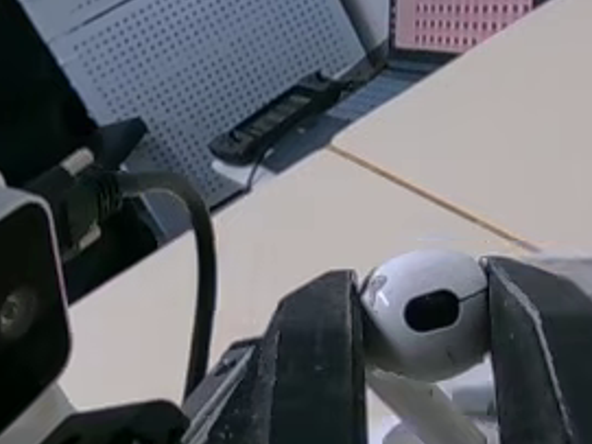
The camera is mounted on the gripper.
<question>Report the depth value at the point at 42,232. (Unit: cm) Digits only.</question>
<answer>14.5</answer>
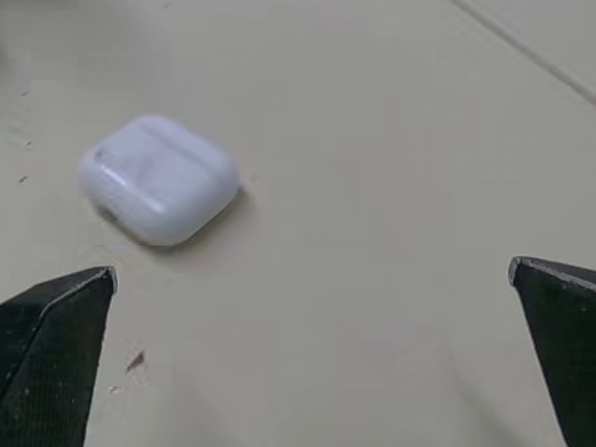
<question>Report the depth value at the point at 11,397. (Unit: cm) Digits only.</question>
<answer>6.1</answer>
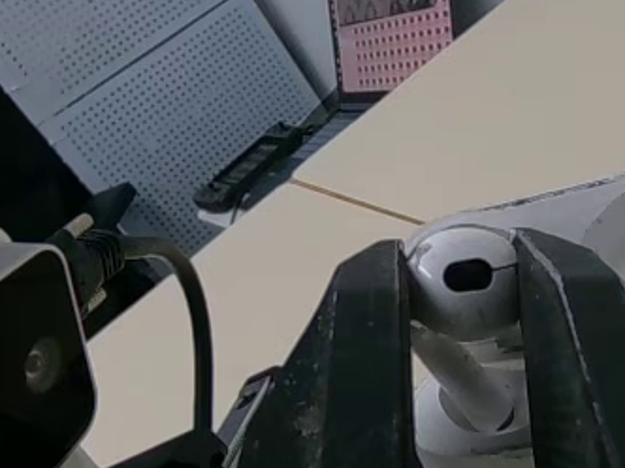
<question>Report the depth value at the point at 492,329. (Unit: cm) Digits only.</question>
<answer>9.6</answer>
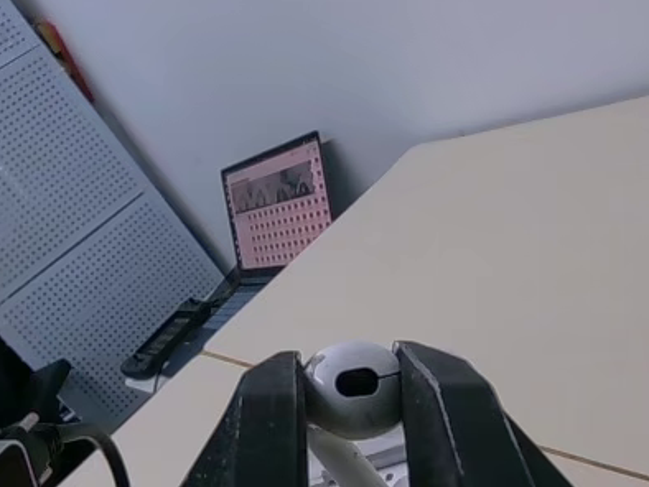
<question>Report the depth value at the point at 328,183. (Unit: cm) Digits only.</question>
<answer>100.9</answer>
